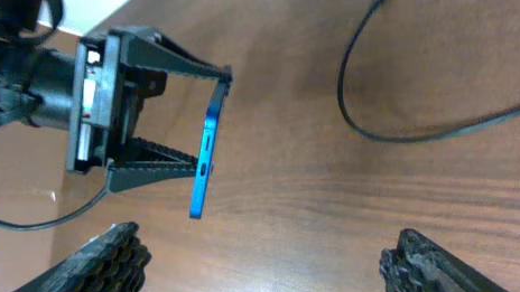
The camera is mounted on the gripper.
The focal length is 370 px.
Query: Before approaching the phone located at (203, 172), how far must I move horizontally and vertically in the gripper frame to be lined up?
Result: 4.5 cm to the left and 6.7 cm down
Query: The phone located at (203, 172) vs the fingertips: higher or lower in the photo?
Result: Higher
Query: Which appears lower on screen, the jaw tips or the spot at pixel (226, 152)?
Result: The jaw tips
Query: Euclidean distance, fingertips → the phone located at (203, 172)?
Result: Approximately 15.4 cm
